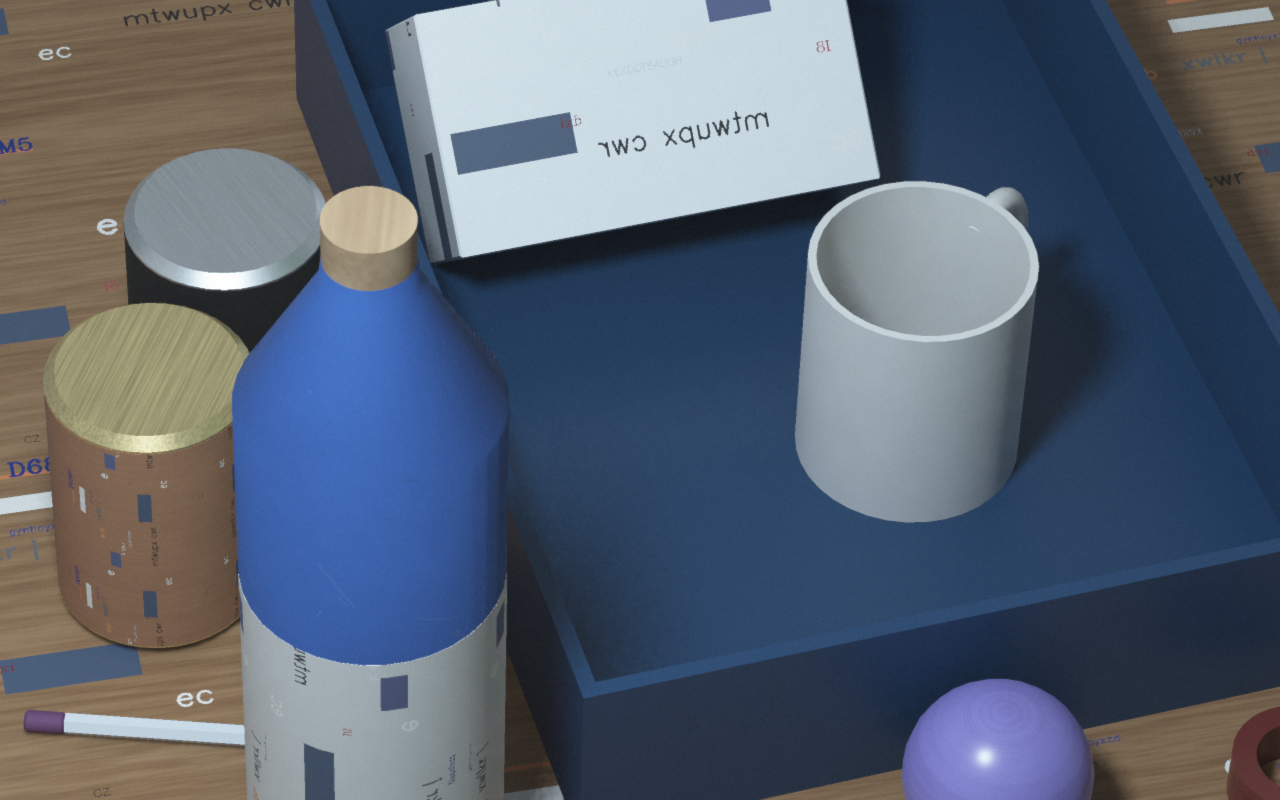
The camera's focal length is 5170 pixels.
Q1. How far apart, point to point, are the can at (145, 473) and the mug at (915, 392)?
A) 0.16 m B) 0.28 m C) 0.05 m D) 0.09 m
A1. B) 0.28 m

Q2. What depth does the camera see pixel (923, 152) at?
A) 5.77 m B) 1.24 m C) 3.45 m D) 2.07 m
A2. D) 2.07 m

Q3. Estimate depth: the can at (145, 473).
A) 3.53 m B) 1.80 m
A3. B) 1.80 m

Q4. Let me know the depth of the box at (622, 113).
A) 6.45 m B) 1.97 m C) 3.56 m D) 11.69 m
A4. B) 1.97 m

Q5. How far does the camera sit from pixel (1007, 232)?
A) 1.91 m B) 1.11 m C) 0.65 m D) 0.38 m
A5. A) 1.91 m

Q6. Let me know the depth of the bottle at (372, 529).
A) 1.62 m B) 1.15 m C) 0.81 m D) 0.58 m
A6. A) 1.62 m

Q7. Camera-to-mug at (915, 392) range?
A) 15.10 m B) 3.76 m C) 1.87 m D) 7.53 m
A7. C) 1.87 m

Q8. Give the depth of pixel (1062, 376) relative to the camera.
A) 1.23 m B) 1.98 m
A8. B) 1.98 m

